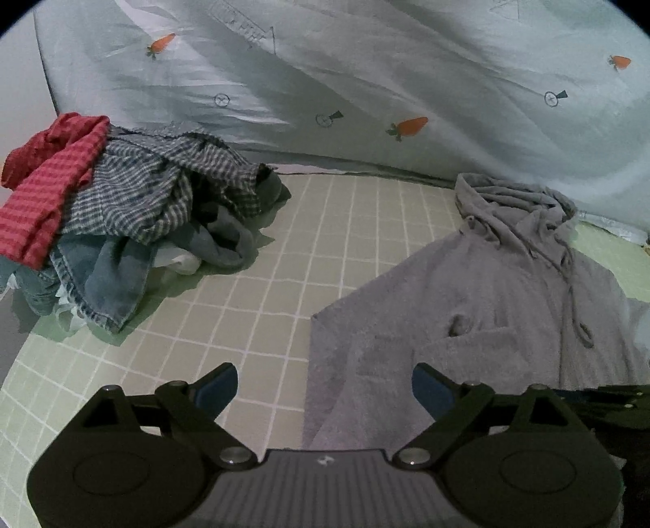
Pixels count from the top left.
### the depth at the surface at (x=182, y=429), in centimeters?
6.7 centimeters.

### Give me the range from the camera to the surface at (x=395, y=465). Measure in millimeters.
56 millimeters.

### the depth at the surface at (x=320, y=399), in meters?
0.230 meters.

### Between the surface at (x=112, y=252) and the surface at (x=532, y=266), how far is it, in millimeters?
505 millimeters.

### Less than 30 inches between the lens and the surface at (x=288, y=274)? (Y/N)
Y.

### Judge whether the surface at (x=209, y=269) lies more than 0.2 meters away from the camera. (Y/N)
Y.

